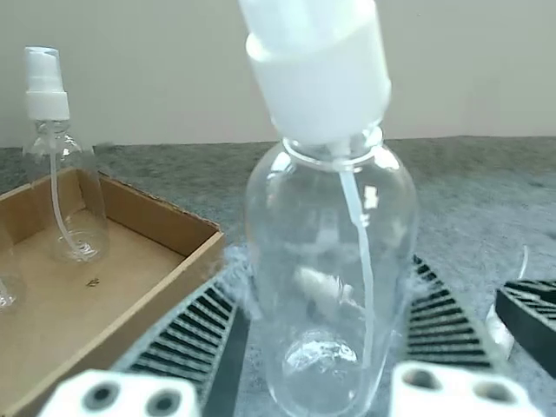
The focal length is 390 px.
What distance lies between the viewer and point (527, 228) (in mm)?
398

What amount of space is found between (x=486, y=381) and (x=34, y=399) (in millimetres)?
201

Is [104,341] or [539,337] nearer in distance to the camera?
[539,337]

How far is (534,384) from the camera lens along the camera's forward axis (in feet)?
0.798

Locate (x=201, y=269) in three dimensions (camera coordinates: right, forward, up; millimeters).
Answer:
(-54, 276, -44)

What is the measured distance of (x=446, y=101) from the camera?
0.523m

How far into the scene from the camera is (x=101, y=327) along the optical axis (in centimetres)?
25.3

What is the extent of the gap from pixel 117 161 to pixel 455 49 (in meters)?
0.425

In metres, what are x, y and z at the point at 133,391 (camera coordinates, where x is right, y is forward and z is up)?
(-0.029, 0.078, -0.036)

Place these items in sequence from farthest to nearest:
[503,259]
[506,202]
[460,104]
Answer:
1. [460,104]
2. [506,202]
3. [503,259]

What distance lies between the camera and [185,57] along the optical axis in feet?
1.396

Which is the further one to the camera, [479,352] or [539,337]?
[539,337]

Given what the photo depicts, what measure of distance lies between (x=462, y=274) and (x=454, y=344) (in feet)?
0.886

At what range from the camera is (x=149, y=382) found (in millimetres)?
80

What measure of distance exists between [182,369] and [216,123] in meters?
0.413

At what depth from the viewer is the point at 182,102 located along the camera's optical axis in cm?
45.0

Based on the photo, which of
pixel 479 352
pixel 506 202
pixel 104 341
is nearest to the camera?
pixel 479 352

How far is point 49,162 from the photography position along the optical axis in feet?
0.842

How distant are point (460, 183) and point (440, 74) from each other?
142 millimetres

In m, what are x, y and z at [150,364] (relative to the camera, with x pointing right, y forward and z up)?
(-0.028, 0.087, -0.035)

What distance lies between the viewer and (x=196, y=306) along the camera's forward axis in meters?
0.106

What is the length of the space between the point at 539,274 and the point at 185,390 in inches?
13.96

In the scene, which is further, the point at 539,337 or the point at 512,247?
the point at 512,247
